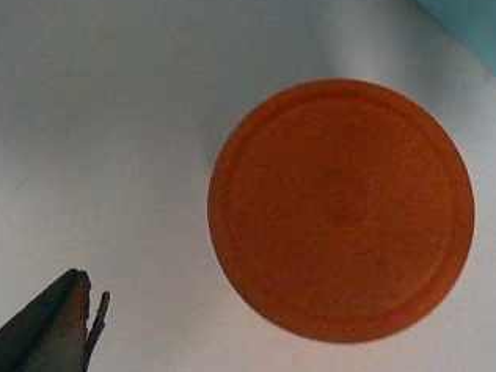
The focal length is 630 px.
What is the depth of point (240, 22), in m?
0.200
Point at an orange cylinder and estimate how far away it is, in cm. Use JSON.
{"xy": [341, 209], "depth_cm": 10.7}
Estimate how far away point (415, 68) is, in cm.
19.9
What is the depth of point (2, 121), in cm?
18.9
